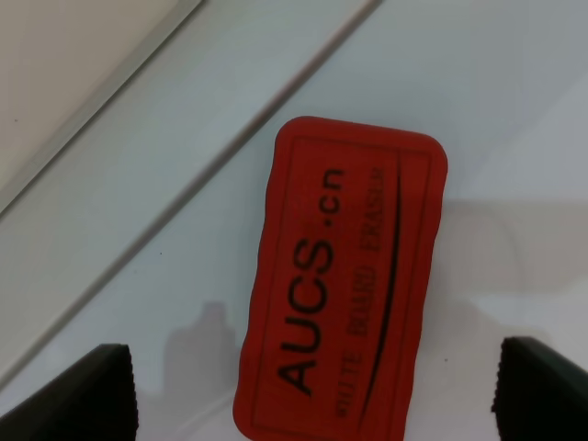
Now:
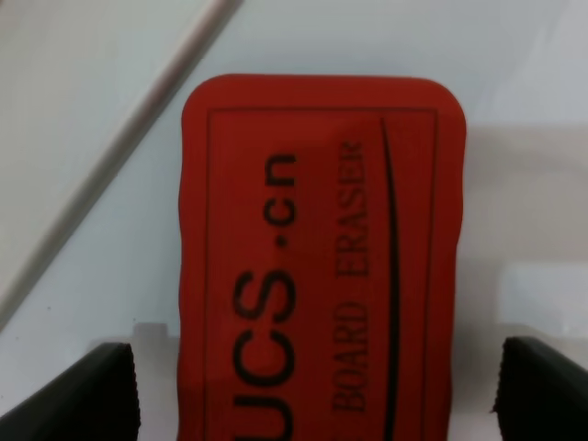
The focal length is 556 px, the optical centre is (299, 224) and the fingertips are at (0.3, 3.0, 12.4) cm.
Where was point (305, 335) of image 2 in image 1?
[335, 284]
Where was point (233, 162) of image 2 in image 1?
[304, 170]
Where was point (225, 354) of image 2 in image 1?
[284, 290]
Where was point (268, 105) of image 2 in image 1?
[331, 138]
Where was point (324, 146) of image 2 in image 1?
[362, 168]
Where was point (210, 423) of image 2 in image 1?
[268, 333]
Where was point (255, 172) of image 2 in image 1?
[317, 178]
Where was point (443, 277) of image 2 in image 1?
[424, 258]
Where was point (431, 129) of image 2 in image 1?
[426, 165]
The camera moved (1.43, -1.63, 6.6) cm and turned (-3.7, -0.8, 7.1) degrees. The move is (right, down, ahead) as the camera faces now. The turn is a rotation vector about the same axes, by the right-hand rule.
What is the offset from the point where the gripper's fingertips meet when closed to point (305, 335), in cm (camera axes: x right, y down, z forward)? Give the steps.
Match in image 1: (335, 284)
Lens distortion: small
Corrected for the turn = (335, 284) rotated by (3.7, 0.8, -7.1) degrees = (348, 243)
Parallax in y = 243 − 335 = -92 px
Pixels from centre = 243 − 224 = 19 px
Depth = (focal length × move down − pixels from centre × move ahead) / parallax = (556 × (-1.63) − 19 × 6.6) / (-92) = (-906.28 − 125.4) / (-92) = -1031.68 / (-92) = 11.2 cm
Right of the camera = (x − centre x) × depth / focal length = (305 − 299) × 11.2 / 556 = 0.1 cm
Down from the camera = (y − centre y) × depth / focal length = (335 − 224) × 11.2 / 556 = 2.2 cm
From the fingertips = (right, down, depth) − fingertips = (0.1, 2.2, 11.2) − (0.3, 3.0, 12.4) = (-0.2, -0.8, -1.2) cm
If I closed now, would that point be between the fingertips? maybe
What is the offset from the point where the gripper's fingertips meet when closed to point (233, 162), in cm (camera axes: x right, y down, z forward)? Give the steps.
Match in image 1: (304, 170)
Lens distortion: small
Corrected for the turn = (304, 170) rotated by (3.7, 0.8, -7.1) degrees = (303, 133)
Parallax in x = 303 − 233 = 70 px
Pixels from centre = 303 − 299 = 4 px
Depth = (focal length × move right − pixels from centre × move ahead) / parallax = (556 × 1.43 − 4 × 6.6) / 70 = (795.08 − 26.4) / 70 = 768.68 / 70 = 11.0 cm
Right of the camera = (x − centre x) × depth / focal length = (233 − 299) × 11.0 / 556 = -1.3 cm
Down from the camera = (y − centre y) × depth / focal length = (162 − 224) × 11.0 / 556 = -1.2 cm
From the fingertips = (right, down, depth) − fingertips = (-1.3, -1.2, 11.0) − (0.3, 3.0, 12.4) = (-1.6, -4.2, -1.4) cm
If I closed now, would that point be between the fingertips? no
